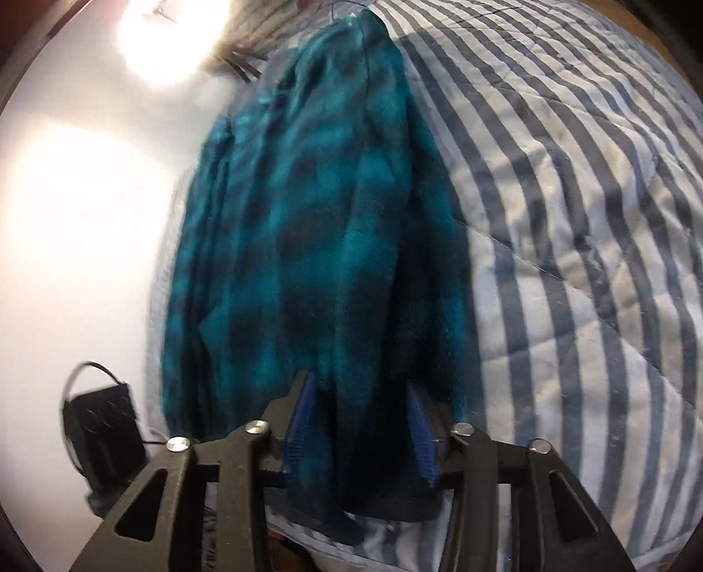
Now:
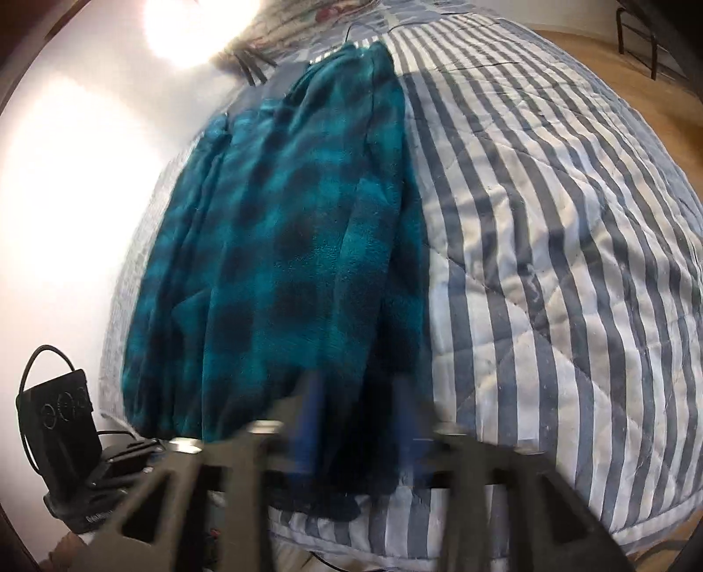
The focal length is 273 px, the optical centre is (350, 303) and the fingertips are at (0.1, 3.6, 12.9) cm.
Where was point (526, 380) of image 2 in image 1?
[592, 383]
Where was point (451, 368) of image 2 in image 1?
[506, 375]
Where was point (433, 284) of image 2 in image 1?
[475, 270]
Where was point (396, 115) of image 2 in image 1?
[394, 77]
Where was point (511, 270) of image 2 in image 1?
[567, 244]
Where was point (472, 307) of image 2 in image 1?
[526, 296]
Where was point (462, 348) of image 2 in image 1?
[517, 348]
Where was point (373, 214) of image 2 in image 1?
[376, 195]
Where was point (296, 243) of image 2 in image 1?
[301, 237]
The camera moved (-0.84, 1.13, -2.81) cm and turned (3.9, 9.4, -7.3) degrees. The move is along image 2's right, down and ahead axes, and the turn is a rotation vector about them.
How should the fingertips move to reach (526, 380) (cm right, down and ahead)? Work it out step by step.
In image 1: (592, 383)
Lens distortion: too large to triangulate
Depth by eye ≈ 11.8 cm
Right of the camera ≈ 9.3 cm
Down from the camera ≈ 4.1 cm
Offset = (right, down, depth) - fingertips = (9.3, 4.1, 11.8) - (0.1, 3.6, 12.9) = (9.2, 0.5, -1.1) cm
If I closed now, would that point be between the fingertips? no
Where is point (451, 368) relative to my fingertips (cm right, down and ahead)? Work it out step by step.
In image 1: (506, 375)
Lens distortion: too large to triangulate
Depth by eye ≈ 14.4 cm
Right of the camera ≈ 5.7 cm
Down from the camera ≈ 3.7 cm
Offset = (right, down, depth) - fingertips = (5.7, 3.7, 14.4) - (0.1, 3.6, 12.9) = (5.6, 0.1, 1.5) cm
If I closed now, would that point be between the fingertips? no
